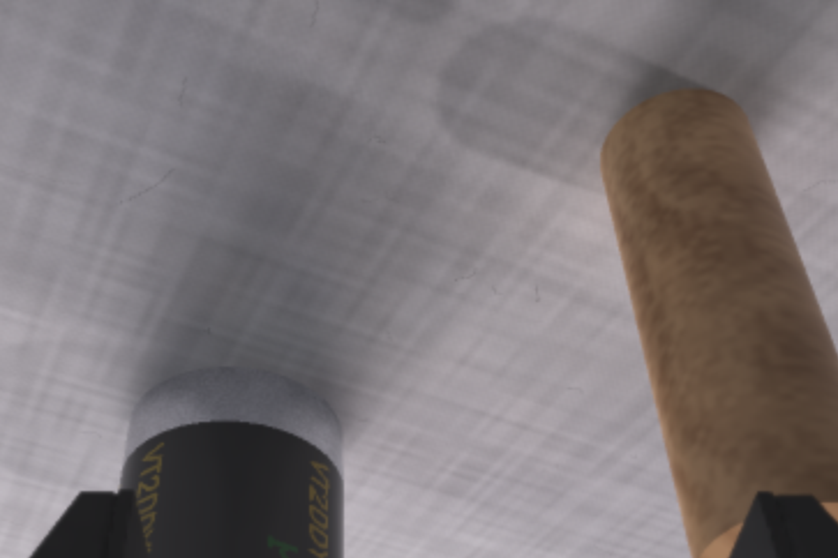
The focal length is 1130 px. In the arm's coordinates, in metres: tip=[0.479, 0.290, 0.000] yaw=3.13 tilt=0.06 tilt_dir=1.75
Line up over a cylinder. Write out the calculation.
Cylinder: pixel (735, 333)
Where the gripper would land: (406, 60)
Error right in the picture ≈ 0.043 m
Error up in the picture ≈ -0.007 m
Picture right, in the arm's axes = (cos(yaw), sin(yaw)) = (cos(3.13), sin(3.13)) = (-1.000, 0.012)
Picture up, in the arm's axes = (-sin(yaw), cos(yaw)) = (-0.012, -1.000)
Move = error right × picture right + error up × picture up = 0.043 × (-1.000, 0.012) + (-0.007) × (-0.012, -1.000) = (-0.043, 0.008) m
Target = tip + move = (0.479, 0.290) + (-0.043, 0.008) = (0.436, 0.298) m
Length of the move = √((-0.043)² + 0.008²) = 0.044 m
Lined up to begin with (within 0.02 m)? 0.044 ≥ 0.02, so no
